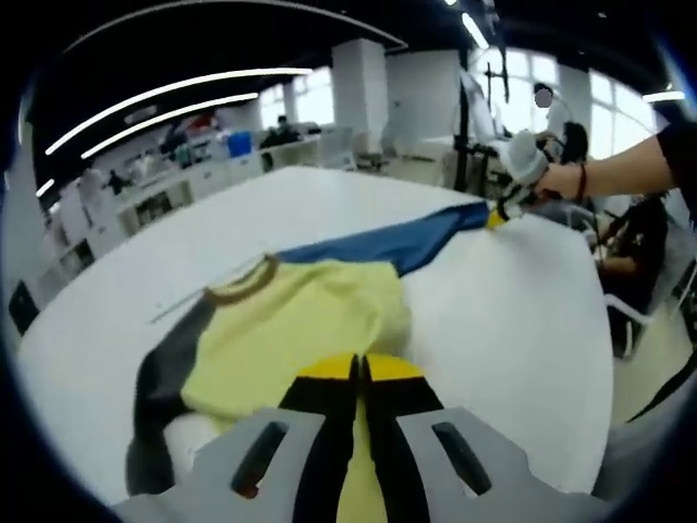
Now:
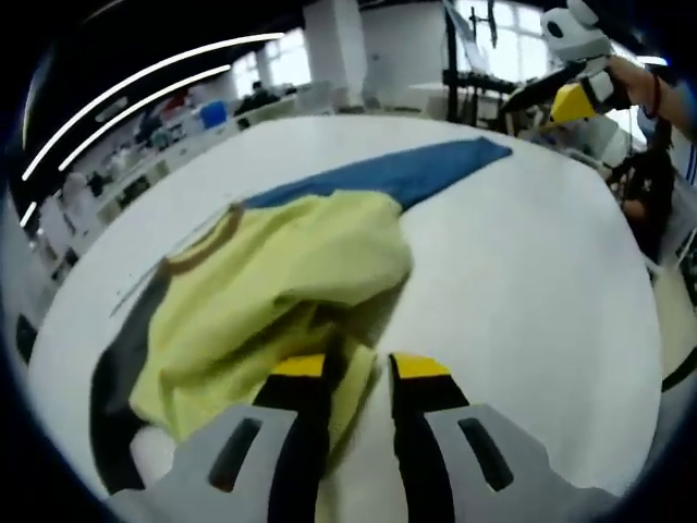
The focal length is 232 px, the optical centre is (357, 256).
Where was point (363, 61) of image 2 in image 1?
[384, 107]
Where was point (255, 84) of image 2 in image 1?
[280, 118]
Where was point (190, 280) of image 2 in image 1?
[234, 312]
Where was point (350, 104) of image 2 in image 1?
[369, 151]
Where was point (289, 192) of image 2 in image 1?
[315, 252]
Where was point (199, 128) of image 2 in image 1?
[225, 154]
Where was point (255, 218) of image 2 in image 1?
[289, 271]
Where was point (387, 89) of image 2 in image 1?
[405, 138]
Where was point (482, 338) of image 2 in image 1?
[441, 373]
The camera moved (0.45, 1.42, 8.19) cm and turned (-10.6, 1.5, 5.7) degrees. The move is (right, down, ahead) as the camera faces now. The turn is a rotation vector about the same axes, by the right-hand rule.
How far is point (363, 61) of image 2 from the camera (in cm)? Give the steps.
In image 1: (384, 107)
Lens distortion: too large to triangulate
Depth by eye ~ 302.7 cm
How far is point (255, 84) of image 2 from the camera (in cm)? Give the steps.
In image 1: (280, 118)
Lens distortion: too large to triangulate
Depth by eye ~ 319.0 cm
